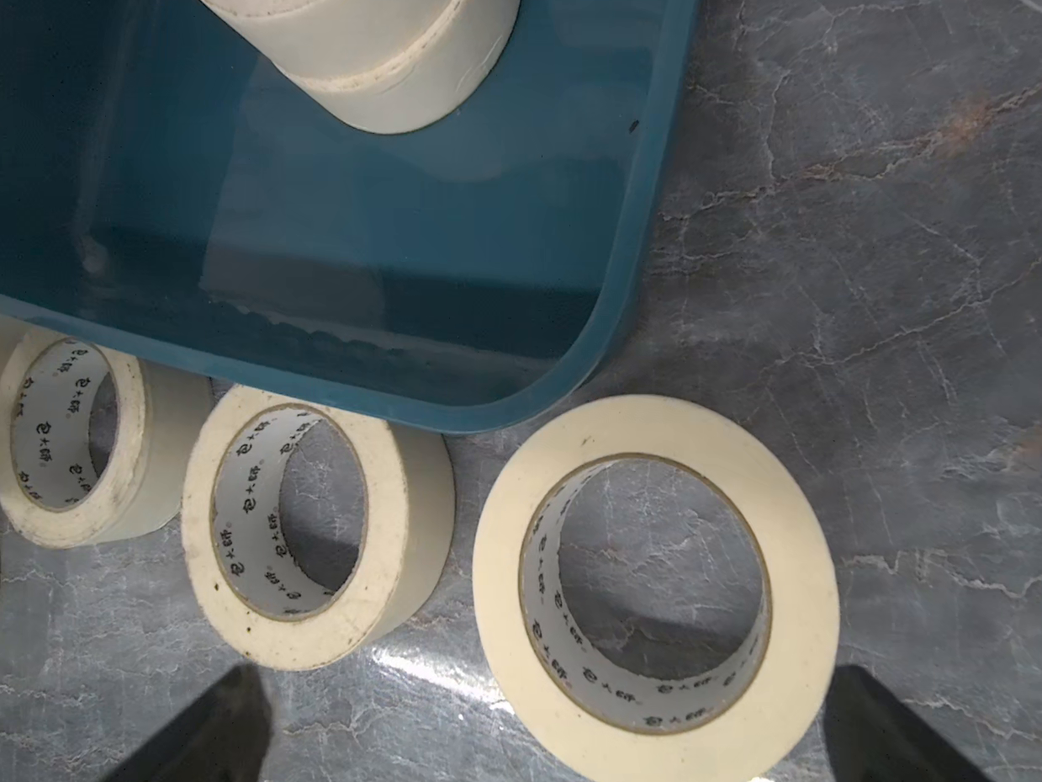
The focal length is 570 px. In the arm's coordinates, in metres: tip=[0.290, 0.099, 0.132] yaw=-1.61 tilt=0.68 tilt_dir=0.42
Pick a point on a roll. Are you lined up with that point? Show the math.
Roll: pixel (659, 738)
Spot straight below the gripper: (656, 568)
Gap right in the image ≈ 0.006 m
Gap up in the image ≈ -0.041 m
Image right, in the arm's axes = (cos(yaw), sin(yaw)) = (cos(-1.61), sin(-1.61)) = (-0.039, -0.999)
Image up, in the arm's axes = (-sin(yaw), cos(yaw)) = (0.999, -0.039)
Move = gap right × image right + gap up × image up = 0.006 × (-0.039, -0.999) + (-0.041) × (0.999, -0.039) = (-0.041, -0.004) m
New position = tip + move = (0.290, 0.099) + (-0.041, -0.004) = (0.249, 0.095) m
Distance to move = √((-0.041)² + (-0.004)²) = 0.041 m
Lined up (within 0.02 m)? 0.041 ≥ 0.02, so no
